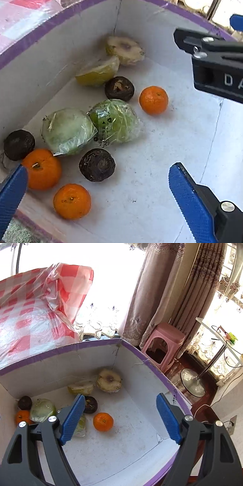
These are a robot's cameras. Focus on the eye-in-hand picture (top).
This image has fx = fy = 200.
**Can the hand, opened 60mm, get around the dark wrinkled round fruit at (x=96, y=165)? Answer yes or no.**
yes

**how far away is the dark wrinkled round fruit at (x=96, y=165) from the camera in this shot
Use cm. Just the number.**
20.5

